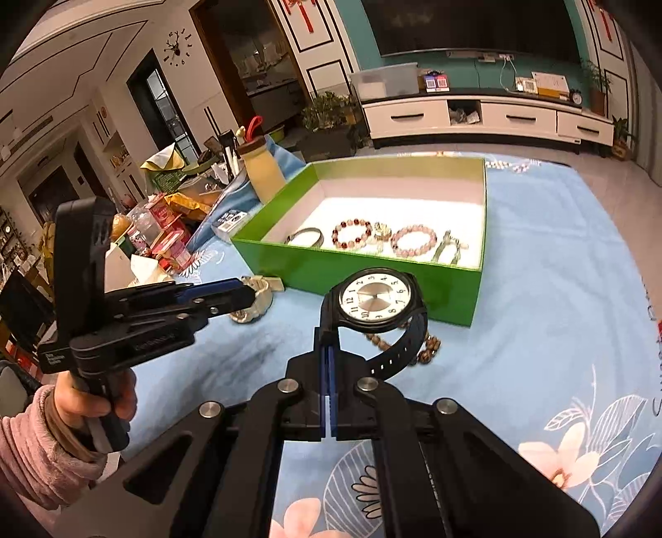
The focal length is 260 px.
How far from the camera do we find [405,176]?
34.3cm

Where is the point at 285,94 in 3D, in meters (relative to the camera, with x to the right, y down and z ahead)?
(-0.611, -2.559, 3.059)

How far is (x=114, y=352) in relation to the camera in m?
0.099

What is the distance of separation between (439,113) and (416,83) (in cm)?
26.1

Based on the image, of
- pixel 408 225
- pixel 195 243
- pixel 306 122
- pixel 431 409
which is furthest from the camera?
pixel 306 122

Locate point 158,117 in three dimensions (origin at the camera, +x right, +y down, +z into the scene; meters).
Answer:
(-2.588, -2.338, 2.750)

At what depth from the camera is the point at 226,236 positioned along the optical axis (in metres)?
0.442

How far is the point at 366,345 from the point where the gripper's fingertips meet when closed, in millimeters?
108

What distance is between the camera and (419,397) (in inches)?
6.85

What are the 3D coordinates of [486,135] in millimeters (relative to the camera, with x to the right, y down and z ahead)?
(1132, -952, 1365)

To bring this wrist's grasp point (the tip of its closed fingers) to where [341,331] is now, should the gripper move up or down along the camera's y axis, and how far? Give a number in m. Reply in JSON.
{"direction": "down", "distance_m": 0.024}

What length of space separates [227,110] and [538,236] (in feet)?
9.612

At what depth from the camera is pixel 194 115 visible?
7.768 ft

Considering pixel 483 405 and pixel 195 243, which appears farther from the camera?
pixel 195 243

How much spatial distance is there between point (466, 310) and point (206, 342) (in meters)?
0.294

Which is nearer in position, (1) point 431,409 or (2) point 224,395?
(1) point 431,409

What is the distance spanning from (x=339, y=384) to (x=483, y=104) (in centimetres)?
189.2

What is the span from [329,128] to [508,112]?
1.393 meters

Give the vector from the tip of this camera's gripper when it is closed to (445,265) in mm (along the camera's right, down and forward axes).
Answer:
(83, -39, 38)

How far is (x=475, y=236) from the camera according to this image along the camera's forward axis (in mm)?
272

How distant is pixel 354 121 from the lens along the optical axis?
1.770 m

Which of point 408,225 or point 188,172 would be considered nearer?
point 408,225

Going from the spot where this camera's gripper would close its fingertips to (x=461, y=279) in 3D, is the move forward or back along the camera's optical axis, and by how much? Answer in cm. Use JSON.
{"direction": "forward", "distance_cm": 3.7}

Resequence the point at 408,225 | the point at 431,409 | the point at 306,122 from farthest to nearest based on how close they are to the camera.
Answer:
the point at 306,122 → the point at 408,225 → the point at 431,409

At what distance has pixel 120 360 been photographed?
10.2 centimetres

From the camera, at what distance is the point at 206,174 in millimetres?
586

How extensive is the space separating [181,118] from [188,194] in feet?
9.640
